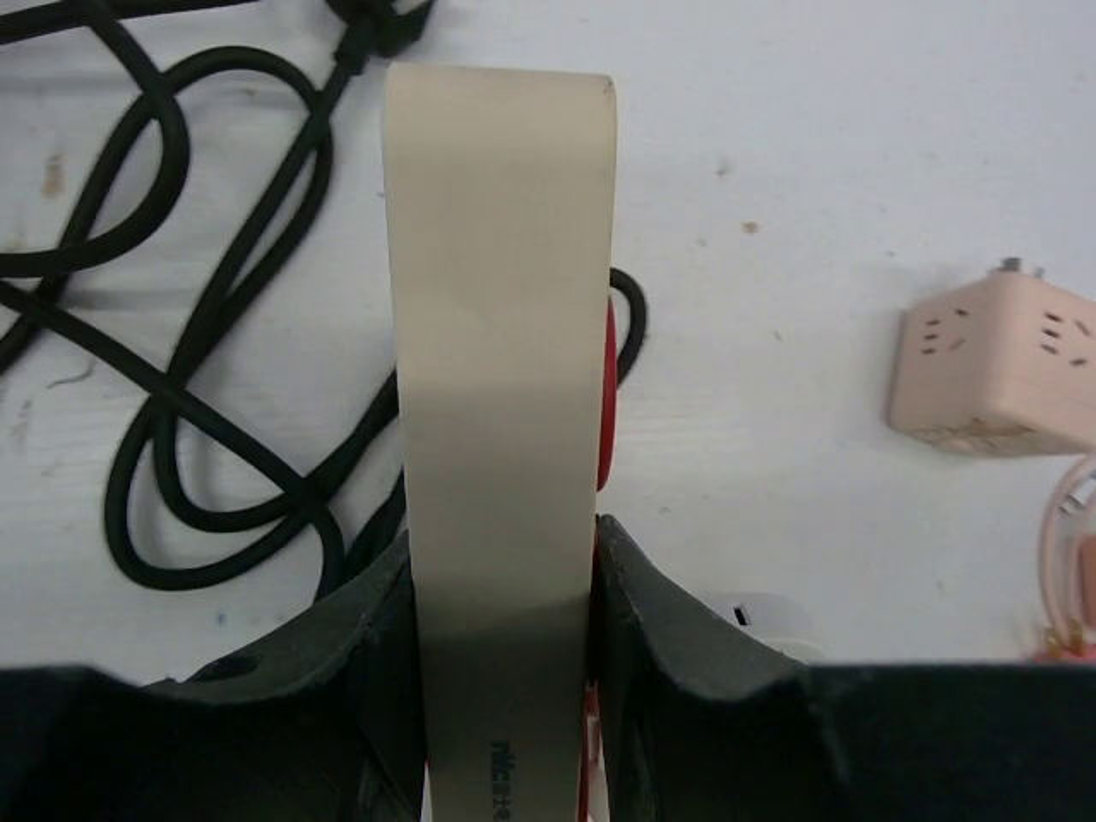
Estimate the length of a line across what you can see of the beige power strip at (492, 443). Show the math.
Actual size: about 2.6 cm
Endpoints: (405, 443), (598, 443)
Size in the image = 598 - 405 = 193 px
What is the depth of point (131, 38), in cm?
22.0
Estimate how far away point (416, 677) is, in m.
0.11
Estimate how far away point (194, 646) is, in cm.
21.2
